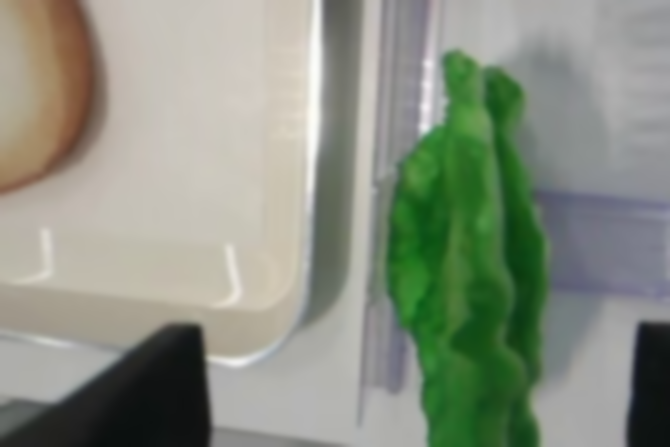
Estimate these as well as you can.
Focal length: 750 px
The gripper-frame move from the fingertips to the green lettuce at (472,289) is 1.0 cm right, 0.7 cm up and 1.6 cm forward.
